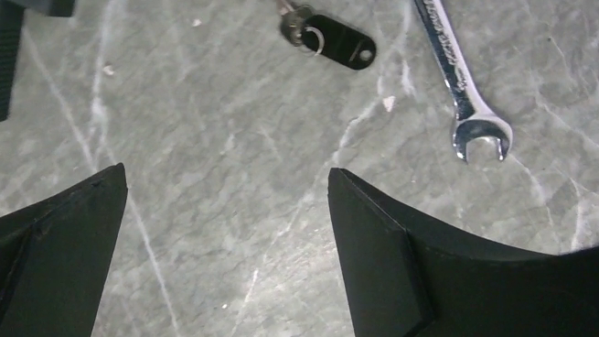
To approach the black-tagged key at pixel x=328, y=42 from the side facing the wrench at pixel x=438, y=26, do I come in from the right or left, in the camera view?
Right
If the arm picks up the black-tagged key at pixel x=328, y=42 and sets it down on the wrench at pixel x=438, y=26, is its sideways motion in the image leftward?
No
